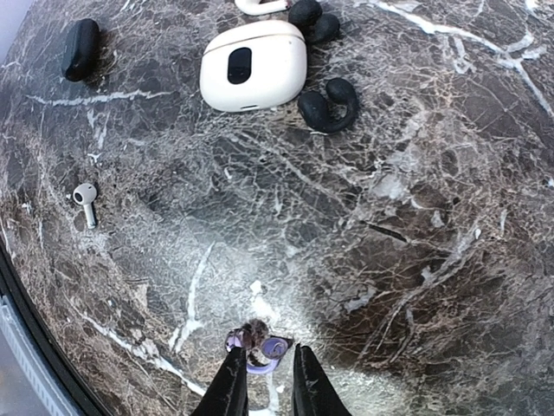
<question>If the picture were gradually cropped from its right side, which of the tiny dark earbud at (312,103) or the tiny lilac earbud at (85,194) would survive longer?</question>
<answer>The tiny lilac earbud</answer>
<question>To touch the tiny dark earbud at (312,103), would the camera have to travel farther than the tiny lilac earbud at (85,194) is from it?</question>
<answer>No</answer>
<question>If a robot told to pick up whichever of the tiny dark earbud at (312,103) or the tiny lilac earbud at (85,194) is on the right grabbed the wrong one, which did it grab?</question>
<answer>The tiny lilac earbud</answer>
